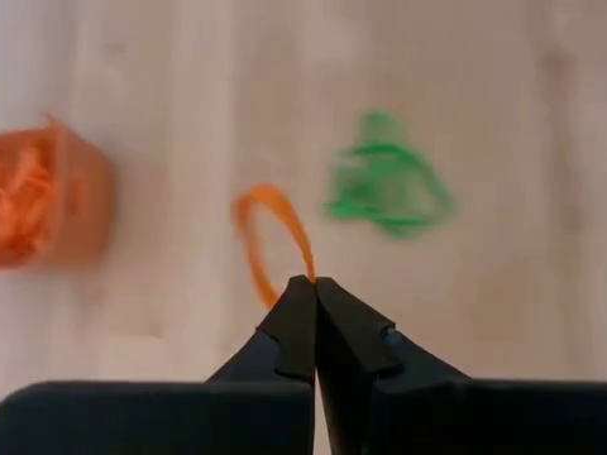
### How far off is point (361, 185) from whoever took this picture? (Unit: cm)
24.8 centimeters

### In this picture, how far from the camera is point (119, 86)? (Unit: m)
0.305 meters

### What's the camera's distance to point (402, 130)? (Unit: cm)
25.0 centimeters

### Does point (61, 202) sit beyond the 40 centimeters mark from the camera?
No

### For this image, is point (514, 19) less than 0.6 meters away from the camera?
Yes

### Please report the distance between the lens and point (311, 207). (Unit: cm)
25.5 centimeters

